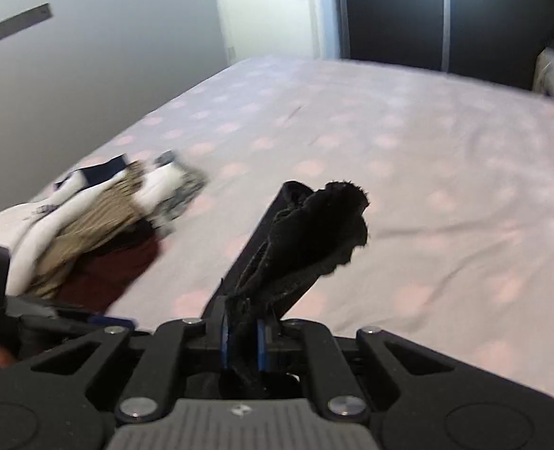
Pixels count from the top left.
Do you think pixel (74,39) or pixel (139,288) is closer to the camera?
It's pixel (139,288).
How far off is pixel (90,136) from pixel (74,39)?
About 0.62 meters, straight-line.
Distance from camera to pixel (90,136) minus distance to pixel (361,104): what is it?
0.83 meters behind.
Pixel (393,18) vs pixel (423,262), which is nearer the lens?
Pixel (423,262) is the nearer one.
